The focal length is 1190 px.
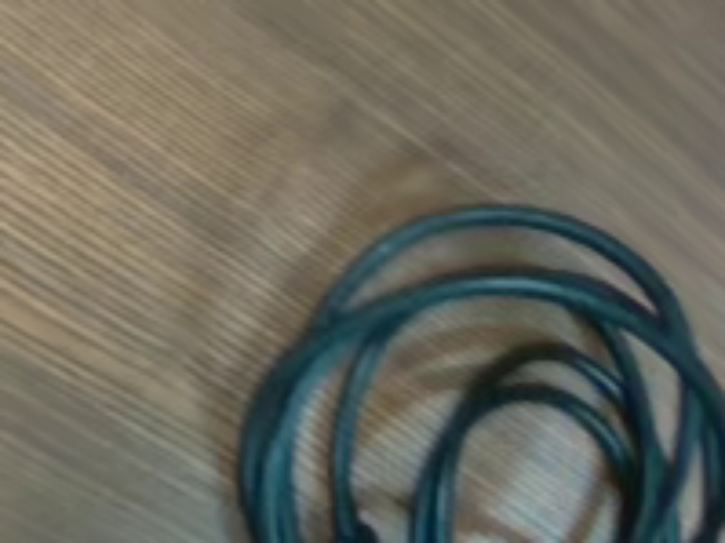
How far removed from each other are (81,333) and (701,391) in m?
0.185

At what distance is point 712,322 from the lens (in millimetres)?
390

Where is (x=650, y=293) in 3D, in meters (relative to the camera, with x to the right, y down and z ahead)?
(0.080, 0.006, 0.368)

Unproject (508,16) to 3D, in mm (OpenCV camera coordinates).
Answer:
(38, -70, 339)

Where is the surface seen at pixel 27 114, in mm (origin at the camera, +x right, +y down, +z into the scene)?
(-79, -37, 271)

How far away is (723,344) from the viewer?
0.394 meters

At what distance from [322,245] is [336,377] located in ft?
0.118

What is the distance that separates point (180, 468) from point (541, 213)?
12.2 centimetres

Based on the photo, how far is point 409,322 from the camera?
0.334m

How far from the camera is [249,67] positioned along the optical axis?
300 millimetres

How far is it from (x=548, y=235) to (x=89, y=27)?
0.148 metres

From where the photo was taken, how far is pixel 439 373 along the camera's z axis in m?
0.341

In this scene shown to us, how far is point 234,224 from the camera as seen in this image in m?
0.303

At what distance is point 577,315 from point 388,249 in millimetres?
67

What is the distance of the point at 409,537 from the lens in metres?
0.339

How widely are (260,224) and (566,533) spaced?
13.8 centimetres

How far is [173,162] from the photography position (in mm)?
293

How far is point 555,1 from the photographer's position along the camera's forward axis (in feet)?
1.137
